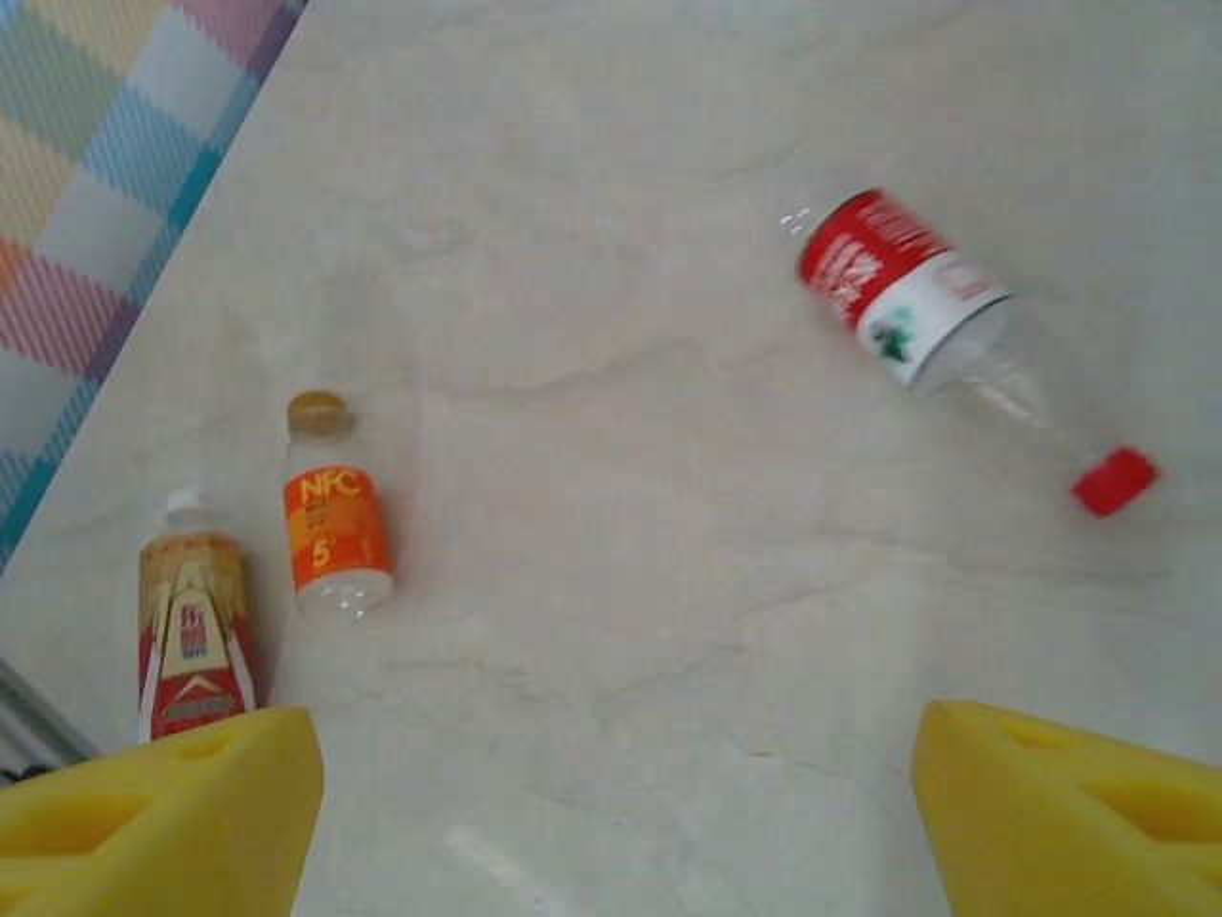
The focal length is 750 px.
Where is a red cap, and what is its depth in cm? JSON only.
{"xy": [1114, 482], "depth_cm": 32.2}
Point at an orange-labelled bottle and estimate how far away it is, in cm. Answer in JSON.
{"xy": [335, 526], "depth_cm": 46.0}
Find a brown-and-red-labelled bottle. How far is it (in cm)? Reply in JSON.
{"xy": [191, 629], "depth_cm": 47.6}
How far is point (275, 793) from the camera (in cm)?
8.2
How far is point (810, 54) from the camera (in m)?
0.489
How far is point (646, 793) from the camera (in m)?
0.401
